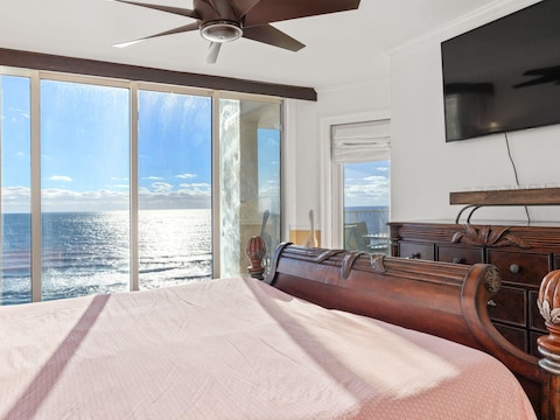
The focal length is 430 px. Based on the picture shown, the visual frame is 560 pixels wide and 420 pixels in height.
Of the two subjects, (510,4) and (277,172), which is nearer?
(510,4)

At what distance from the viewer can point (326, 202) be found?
502cm

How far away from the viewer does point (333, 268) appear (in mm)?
1949

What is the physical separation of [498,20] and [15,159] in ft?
13.2

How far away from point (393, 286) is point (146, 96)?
3.64 m

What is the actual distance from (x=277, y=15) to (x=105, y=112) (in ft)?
9.01

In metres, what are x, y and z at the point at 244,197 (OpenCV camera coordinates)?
(-0.41, -0.14, 4.99)

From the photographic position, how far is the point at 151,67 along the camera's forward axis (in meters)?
4.22

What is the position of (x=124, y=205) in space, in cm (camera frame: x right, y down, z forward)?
(-156, -4, 431)

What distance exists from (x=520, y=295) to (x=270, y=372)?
1.51m

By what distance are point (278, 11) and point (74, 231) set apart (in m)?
3.12

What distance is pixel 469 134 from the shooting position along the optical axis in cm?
300

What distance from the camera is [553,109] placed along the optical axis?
245cm

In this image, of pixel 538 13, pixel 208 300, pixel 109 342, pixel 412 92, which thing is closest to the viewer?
pixel 109 342

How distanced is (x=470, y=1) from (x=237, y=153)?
2.83 m

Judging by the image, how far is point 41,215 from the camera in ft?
13.0

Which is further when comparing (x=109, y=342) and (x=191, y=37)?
(x=191, y=37)

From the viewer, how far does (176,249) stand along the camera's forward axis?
15.2ft

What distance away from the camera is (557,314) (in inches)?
42.9

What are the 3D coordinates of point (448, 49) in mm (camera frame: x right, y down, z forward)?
(1233, -1173, 3143)

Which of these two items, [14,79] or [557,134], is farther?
[14,79]

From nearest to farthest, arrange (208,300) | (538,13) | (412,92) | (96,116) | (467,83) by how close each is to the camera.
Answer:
(208,300) → (538,13) → (467,83) → (412,92) → (96,116)

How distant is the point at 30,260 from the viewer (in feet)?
12.8
